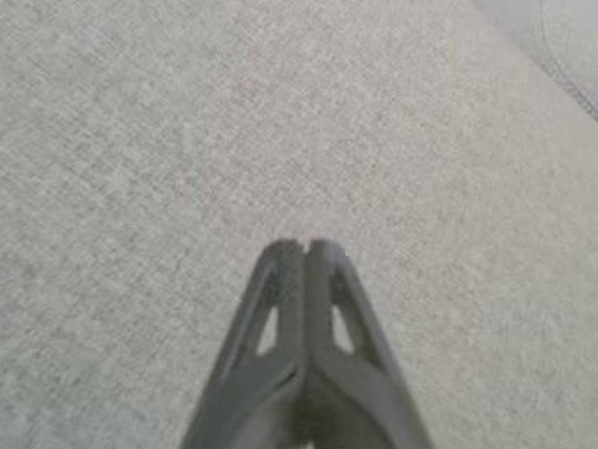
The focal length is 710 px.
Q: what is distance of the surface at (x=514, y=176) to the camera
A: 27.0 cm
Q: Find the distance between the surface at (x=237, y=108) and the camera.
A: 19.4 cm
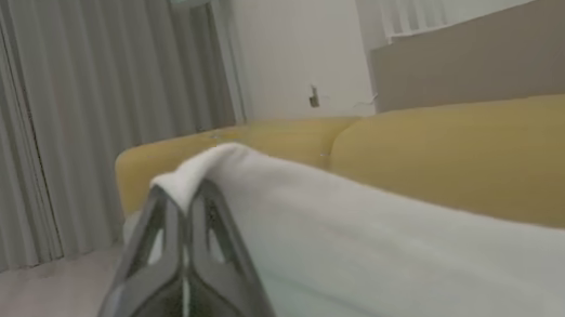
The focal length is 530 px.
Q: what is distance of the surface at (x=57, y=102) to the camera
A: 328.1 cm
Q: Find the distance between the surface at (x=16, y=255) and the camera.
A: 321.5 cm
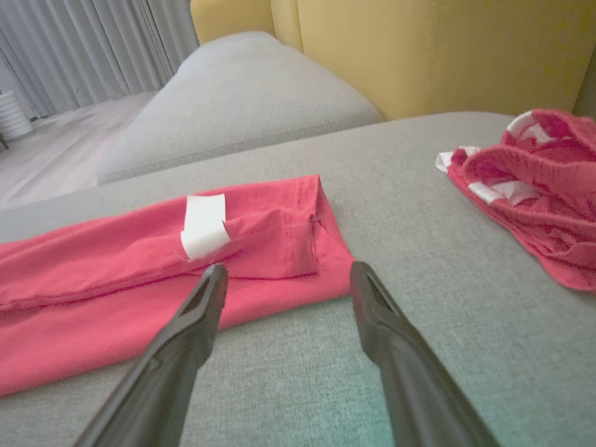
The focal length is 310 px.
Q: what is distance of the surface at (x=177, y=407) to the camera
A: 6.4 cm
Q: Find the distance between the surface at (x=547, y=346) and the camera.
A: 13.4 cm
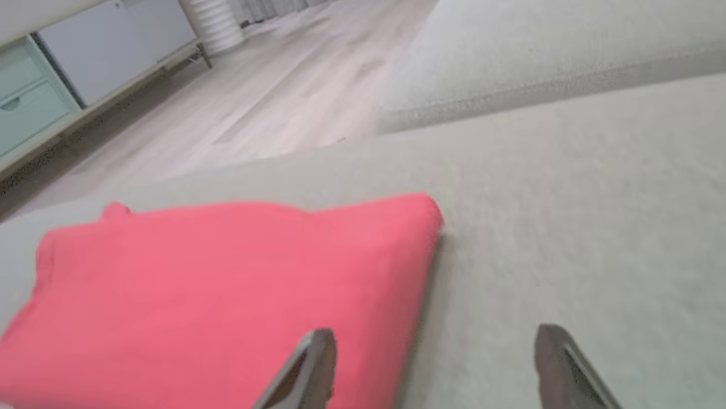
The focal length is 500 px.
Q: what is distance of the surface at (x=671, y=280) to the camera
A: 15.6 cm
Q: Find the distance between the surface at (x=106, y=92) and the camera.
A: 241.8 cm
